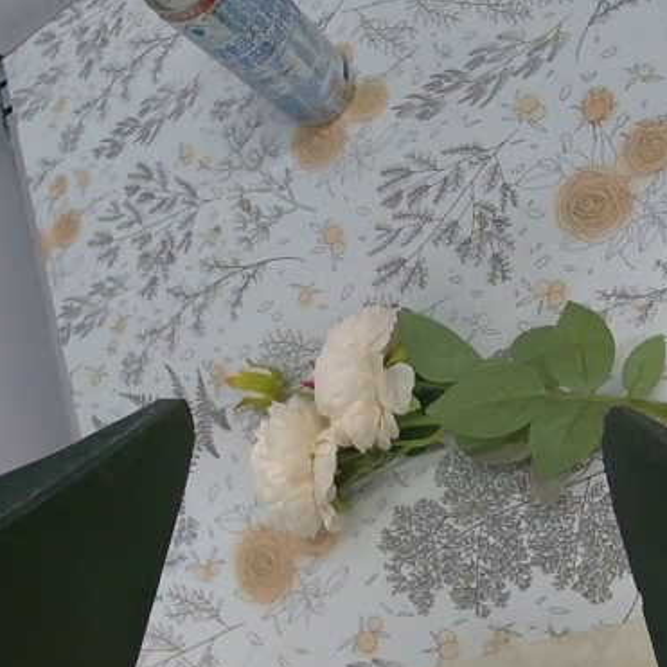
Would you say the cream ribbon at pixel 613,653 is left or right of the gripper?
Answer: right
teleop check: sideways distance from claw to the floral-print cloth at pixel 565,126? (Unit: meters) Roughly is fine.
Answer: right: 0.09 meters
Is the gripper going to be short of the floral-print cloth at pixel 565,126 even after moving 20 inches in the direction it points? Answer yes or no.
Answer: no
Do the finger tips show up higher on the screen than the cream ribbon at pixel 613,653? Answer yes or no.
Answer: yes
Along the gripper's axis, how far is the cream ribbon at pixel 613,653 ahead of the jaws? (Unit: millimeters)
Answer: about 17 millimeters
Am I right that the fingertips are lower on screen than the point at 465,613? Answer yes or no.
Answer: no
